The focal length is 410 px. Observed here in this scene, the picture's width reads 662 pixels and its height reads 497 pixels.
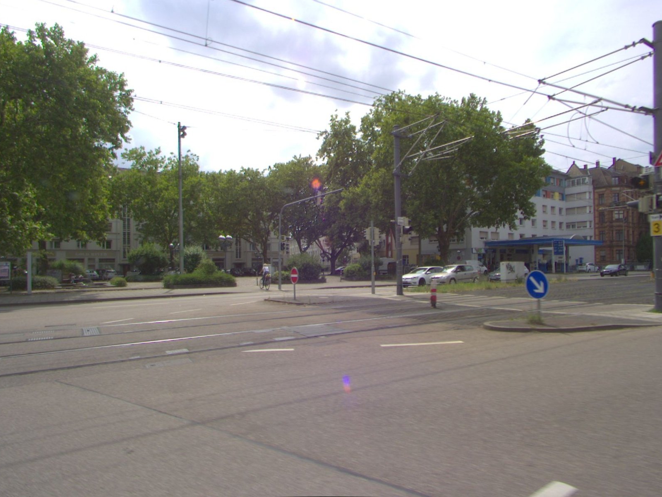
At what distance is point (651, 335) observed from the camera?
26.1 feet

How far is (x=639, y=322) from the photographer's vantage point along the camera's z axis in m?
9.23

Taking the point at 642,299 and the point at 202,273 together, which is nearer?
the point at 642,299

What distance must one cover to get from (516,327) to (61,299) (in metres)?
21.3

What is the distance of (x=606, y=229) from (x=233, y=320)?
289 ft

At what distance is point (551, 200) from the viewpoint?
263 ft

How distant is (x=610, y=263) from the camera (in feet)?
256

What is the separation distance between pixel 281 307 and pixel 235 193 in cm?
4904

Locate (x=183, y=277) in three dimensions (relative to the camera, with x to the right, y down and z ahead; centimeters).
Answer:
(-1050, 198, 2872)

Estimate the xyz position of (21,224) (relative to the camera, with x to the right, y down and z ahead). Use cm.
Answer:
(-2425, -183, 3154)

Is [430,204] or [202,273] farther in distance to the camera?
[430,204]

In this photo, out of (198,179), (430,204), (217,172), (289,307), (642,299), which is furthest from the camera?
(217,172)

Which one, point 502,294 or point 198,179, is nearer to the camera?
point 502,294

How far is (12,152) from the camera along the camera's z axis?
21.5 m

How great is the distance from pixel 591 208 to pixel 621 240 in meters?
7.77

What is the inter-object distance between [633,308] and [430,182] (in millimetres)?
31519

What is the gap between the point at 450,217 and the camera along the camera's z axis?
154ft

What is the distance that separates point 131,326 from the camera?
966 centimetres

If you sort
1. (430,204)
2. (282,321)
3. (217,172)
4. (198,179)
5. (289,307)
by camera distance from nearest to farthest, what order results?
(282,321) < (289,307) < (430,204) < (198,179) < (217,172)

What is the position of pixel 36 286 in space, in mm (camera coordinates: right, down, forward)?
(-20666, 2548, 28222)

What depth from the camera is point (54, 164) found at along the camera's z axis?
2818cm

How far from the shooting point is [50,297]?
21425 mm

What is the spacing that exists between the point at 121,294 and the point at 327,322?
18.1 m
